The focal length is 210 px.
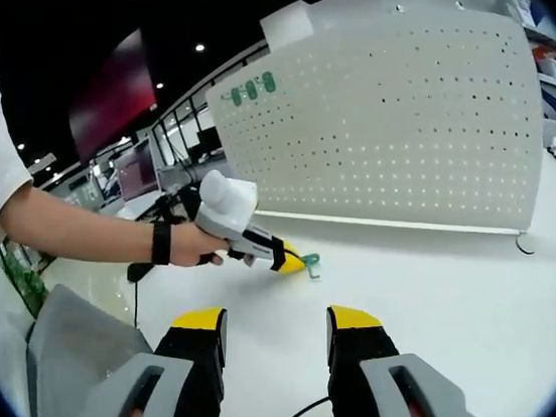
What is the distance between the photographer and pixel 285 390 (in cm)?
16.4

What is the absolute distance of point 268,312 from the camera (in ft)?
0.91

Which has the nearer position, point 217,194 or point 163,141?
point 217,194

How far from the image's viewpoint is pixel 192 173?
277.6cm

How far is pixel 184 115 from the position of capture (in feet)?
15.90

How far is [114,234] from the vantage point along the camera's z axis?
0.20 metres

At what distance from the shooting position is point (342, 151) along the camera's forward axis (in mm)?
363

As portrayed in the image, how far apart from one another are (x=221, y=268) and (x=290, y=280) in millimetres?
159

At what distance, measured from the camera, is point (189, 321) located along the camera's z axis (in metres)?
0.08

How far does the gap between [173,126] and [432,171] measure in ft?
20.15

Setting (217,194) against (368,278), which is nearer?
(217,194)

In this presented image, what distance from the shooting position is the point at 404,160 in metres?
0.30

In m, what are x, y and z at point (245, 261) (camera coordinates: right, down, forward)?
(-0.046, 0.074, 0.289)

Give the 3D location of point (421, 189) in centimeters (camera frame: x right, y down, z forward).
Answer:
(24.4, -3.2, 30.2)

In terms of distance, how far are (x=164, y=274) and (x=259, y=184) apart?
32.9 cm

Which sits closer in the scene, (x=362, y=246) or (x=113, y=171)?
(x=362, y=246)

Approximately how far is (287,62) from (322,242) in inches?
13.70
